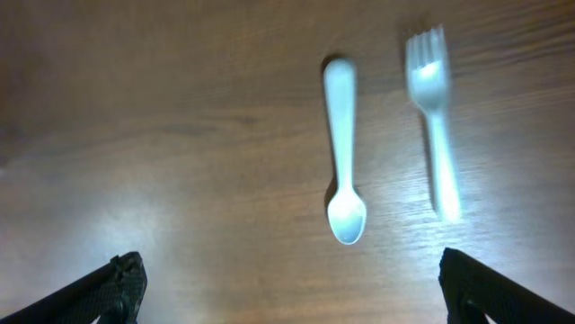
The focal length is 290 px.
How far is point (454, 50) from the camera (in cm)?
20.5
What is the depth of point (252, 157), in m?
0.262
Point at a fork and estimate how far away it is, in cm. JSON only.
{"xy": [426, 50], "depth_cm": 20.4}
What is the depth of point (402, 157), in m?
0.242
